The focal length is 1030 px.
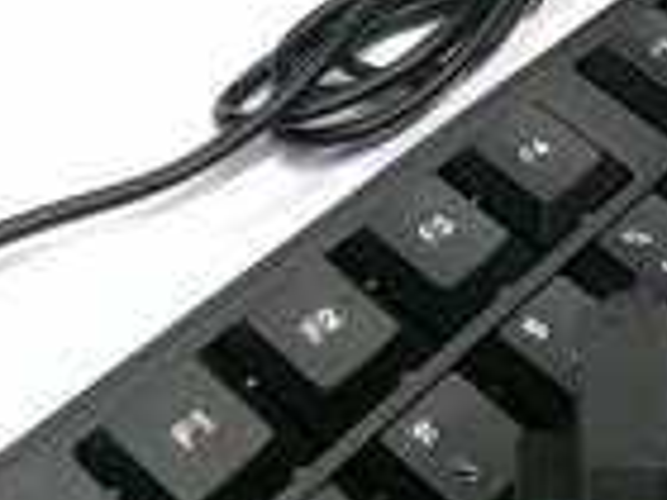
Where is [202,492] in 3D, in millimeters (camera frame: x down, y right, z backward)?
(25, -13, -111)

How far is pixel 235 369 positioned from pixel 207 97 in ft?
0.209

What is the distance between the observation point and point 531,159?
135 mm

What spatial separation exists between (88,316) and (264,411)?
42 mm

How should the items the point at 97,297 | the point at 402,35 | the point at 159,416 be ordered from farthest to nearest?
1. the point at 402,35
2. the point at 97,297
3. the point at 159,416

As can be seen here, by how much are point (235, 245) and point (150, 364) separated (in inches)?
1.45

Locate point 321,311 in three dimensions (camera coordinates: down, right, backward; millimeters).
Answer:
(7, -1, -123)

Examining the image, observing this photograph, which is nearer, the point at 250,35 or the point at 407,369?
the point at 407,369

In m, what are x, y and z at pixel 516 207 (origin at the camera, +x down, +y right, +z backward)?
(-0.006, 0.024, -0.134)

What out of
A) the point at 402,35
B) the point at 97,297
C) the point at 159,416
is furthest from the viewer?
the point at 402,35

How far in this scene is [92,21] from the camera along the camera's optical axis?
0.186 metres

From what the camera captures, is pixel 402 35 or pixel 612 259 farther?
pixel 402 35

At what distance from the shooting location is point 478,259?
0.127 metres

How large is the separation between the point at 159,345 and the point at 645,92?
0.075 meters

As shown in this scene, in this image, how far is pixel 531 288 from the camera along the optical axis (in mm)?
127

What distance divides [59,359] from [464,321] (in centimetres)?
5.6

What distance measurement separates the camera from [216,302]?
0.129m

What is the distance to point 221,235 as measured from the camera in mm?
158

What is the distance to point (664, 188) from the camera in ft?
0.450

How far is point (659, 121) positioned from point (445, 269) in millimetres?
44

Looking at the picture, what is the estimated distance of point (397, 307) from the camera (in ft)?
0.422

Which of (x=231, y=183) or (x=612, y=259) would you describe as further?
(x=231, y=183)

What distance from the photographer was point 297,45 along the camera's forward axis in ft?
0.577
